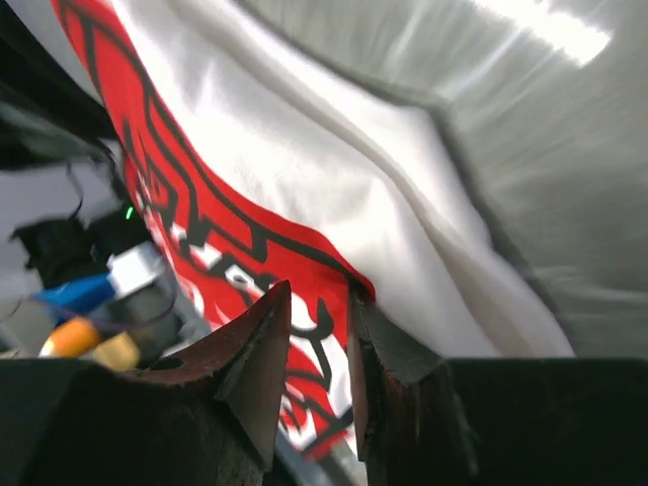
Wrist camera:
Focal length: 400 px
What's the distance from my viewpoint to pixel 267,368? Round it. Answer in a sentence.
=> I'd say 10 cm.
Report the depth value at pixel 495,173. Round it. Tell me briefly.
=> 8 cm from the camera.
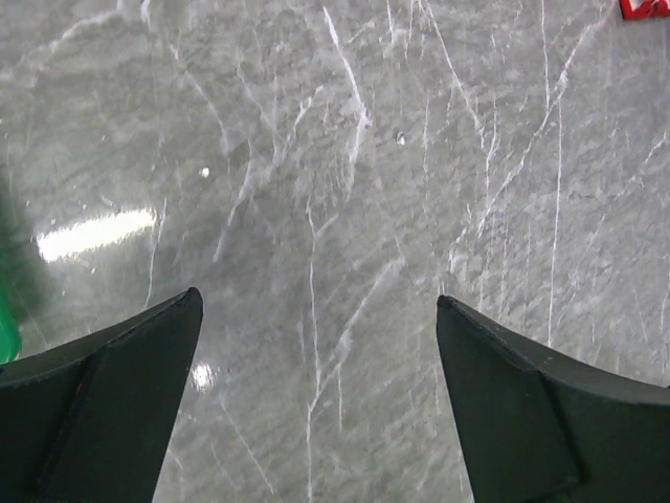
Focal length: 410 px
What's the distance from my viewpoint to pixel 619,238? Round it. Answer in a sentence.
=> I'd say 50 cm.
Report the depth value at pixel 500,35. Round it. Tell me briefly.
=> 42 cm from the camera.
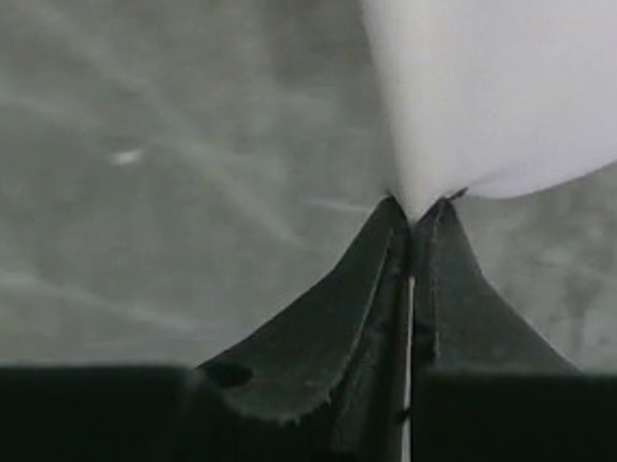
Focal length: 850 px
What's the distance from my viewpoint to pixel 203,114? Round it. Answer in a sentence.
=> I'd say 23 cm.
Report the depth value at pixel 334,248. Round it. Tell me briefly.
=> 24 cm from the camera.
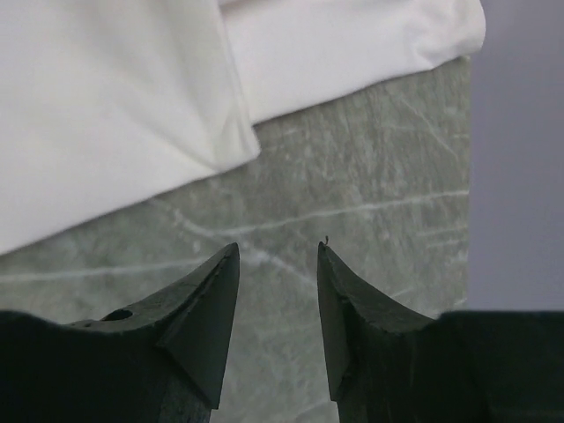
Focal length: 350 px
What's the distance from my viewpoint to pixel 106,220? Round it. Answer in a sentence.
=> I'd say 23 cm.
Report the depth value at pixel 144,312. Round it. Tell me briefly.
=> 8 cm from the camera.
